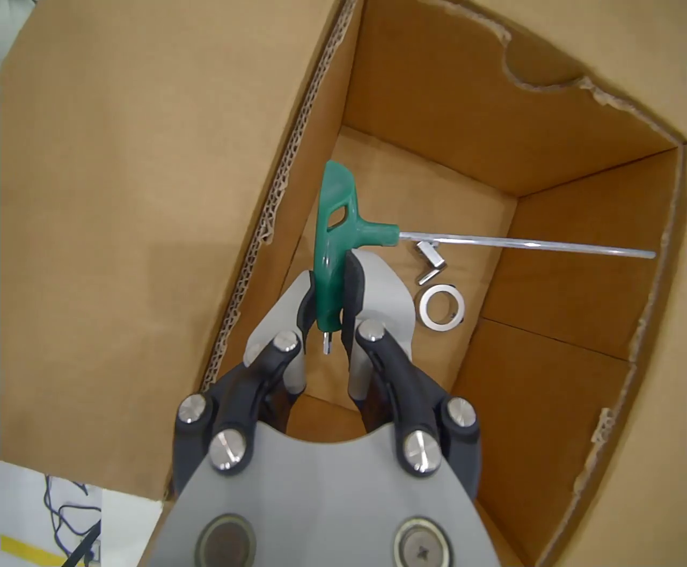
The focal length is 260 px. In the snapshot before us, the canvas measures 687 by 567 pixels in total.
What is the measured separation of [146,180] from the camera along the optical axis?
111mm

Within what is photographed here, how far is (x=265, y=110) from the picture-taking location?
11.6 centimetres

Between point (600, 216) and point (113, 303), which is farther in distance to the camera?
point (600, 216)

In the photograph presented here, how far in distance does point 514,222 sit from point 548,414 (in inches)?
7.77

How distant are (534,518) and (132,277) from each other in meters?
0.30

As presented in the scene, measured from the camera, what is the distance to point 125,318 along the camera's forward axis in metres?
0.12

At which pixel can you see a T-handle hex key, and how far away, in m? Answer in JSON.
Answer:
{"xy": [334, 242], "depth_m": 0.123}

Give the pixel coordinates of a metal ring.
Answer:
(441, 307)

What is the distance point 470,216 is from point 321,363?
0.23 m

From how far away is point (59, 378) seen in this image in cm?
11.2

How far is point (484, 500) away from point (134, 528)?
0.40 metres

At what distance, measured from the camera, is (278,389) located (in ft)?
0.26

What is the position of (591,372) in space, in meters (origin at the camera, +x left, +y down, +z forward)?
(-0.179, 0.067, 0.160)

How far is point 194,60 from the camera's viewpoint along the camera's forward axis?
0.358 ft

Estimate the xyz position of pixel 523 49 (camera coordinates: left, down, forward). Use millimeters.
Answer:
(-105, -124, 125)

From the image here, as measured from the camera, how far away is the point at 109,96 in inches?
4.07

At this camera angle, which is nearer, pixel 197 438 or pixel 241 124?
pixel 197 438

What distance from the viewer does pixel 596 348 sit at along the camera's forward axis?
0.16m

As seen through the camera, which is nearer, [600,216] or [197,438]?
[197,438]
